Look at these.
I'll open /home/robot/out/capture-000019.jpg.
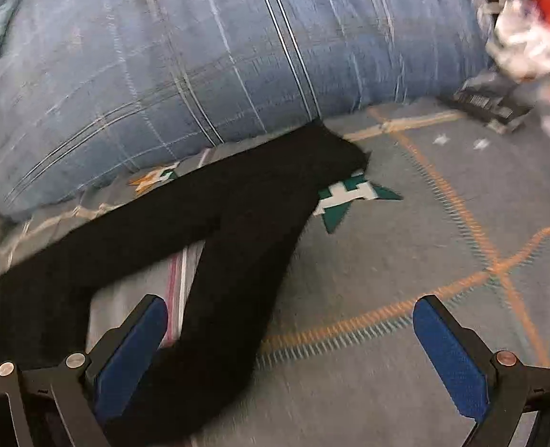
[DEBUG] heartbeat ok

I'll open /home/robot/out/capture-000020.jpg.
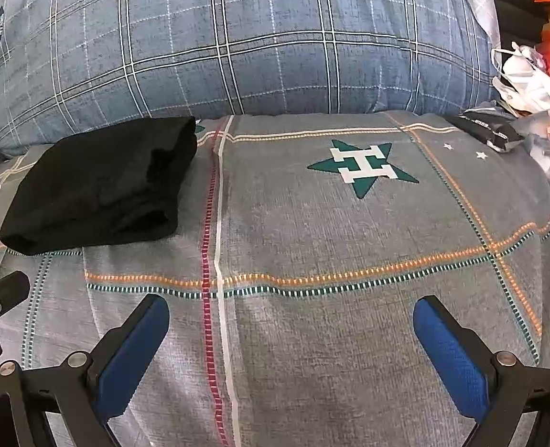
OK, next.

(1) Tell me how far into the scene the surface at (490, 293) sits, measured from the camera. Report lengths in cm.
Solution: Around 18.0 cm
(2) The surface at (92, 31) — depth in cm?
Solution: Around 33.7 cm
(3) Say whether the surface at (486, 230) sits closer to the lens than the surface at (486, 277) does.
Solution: No
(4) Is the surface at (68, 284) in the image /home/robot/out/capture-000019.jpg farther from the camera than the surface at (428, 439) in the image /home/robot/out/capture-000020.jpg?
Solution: Yes
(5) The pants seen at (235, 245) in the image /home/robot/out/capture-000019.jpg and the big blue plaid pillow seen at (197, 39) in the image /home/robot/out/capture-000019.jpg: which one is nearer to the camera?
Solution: The pants
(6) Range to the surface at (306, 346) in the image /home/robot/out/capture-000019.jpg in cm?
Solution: Around 17.6 cm
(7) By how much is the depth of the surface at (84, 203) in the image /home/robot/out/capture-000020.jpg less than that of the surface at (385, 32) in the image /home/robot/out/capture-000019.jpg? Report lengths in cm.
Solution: 13.1 cm
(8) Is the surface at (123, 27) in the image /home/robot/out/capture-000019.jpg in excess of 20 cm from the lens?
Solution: Yes
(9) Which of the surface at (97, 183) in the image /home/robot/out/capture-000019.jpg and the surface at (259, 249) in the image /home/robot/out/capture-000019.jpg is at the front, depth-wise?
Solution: The surface at (259, 249) in the image /home/robot/out/capture-000019.jpg
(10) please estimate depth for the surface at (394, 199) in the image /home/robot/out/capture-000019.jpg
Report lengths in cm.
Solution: Around 23.0 cm
